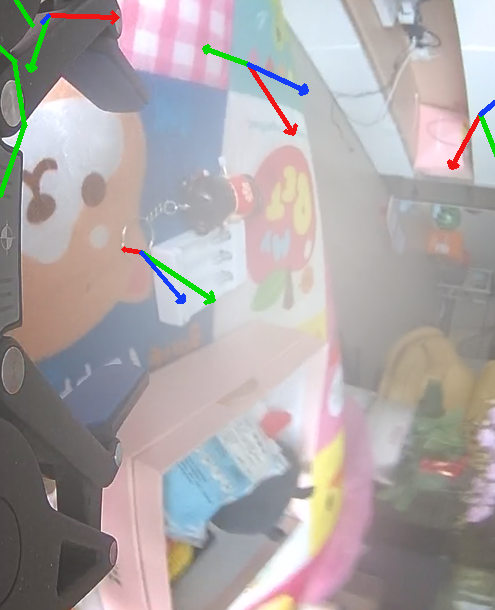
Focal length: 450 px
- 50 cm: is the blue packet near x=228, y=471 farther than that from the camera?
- nope
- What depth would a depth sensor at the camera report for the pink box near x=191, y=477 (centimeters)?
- approximately 24.9 cm
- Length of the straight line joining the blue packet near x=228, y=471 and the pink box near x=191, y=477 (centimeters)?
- approximately 2.6 cm
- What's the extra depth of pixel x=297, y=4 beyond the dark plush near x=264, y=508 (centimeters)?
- approximately 78.3 cm
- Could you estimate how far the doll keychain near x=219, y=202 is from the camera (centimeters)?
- approximately 26.0 cm
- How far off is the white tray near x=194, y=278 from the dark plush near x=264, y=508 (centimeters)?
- approximately 19.3 cm
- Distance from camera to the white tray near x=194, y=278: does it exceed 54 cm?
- nope
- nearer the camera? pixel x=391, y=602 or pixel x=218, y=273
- pixel x=218, y=273
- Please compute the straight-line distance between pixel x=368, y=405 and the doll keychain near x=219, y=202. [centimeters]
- approximately 112.4 cm
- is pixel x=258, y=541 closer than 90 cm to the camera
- yep
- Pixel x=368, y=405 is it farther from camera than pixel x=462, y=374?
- nope
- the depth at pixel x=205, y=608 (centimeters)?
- approximately 29.8 cm
